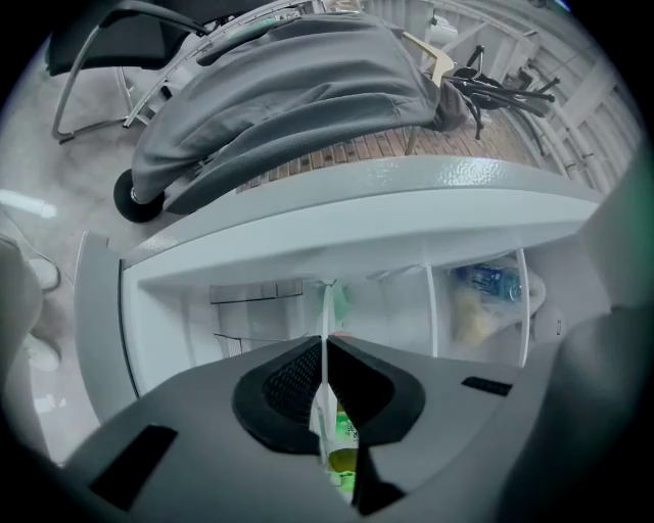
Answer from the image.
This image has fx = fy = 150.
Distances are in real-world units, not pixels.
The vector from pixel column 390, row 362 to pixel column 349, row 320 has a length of 43 cm.
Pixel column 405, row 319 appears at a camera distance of 44 cm.
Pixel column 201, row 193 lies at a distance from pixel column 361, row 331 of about 53 cm.
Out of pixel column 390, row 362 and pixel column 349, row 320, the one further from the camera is pixel column 349, row 320.
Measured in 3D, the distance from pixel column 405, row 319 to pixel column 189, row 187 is 62 cm.
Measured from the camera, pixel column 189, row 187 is 20 cm away.
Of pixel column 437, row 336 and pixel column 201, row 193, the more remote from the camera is pixel column 437, row 336.
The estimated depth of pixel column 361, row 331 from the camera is 46 cm.
